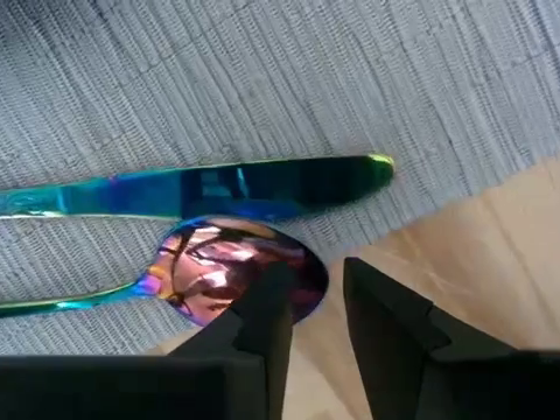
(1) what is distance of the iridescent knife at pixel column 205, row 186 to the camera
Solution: About 4.9 inches
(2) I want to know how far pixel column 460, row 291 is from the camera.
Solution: About 5.0 inches
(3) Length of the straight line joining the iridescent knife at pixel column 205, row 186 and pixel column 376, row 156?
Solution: About 2.2 inches
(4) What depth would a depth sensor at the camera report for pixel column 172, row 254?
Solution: About 5.1 inches
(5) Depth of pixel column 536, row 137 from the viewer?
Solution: About 4.5 inches
